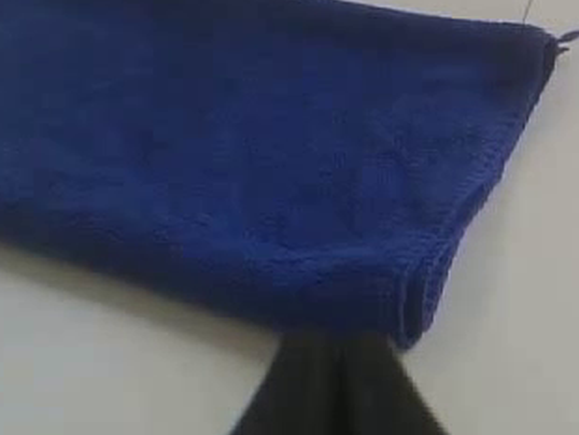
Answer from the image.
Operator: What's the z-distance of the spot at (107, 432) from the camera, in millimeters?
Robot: It's 288 mm away.
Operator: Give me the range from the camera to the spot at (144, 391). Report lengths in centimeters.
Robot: Close to 29.7 cm.
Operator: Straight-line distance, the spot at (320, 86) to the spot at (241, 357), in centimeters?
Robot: Around 12.9 cm.
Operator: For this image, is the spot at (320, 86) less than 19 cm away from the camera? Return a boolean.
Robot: false
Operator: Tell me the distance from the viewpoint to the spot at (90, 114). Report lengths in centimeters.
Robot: Roughly 38.5 cm.
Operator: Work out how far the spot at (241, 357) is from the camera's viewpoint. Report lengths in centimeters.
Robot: It's 30.1 cm away.
